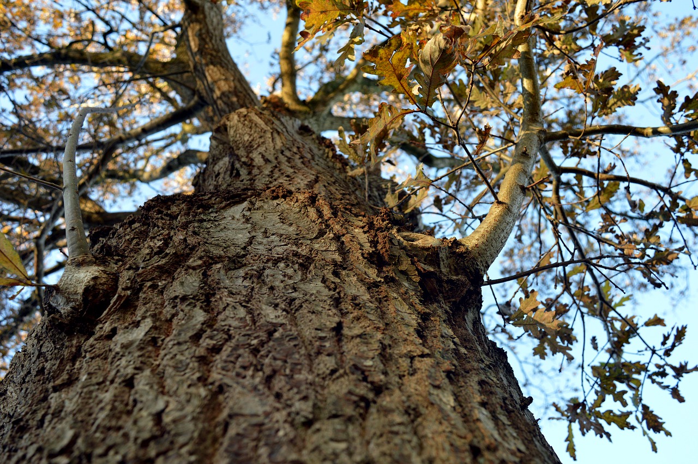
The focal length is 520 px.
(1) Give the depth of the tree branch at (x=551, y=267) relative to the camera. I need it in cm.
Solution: Around 80.4 cm.
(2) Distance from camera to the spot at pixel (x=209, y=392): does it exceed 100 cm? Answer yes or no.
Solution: No.
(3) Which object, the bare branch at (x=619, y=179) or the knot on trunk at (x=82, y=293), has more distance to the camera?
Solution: The bare branch is deeper.
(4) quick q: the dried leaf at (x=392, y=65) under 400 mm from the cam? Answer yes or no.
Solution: No.
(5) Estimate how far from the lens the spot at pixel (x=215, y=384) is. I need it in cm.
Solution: Estimated at 51.5 cm.
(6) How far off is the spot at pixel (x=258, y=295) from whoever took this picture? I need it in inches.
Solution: The depth is 25.4 in.
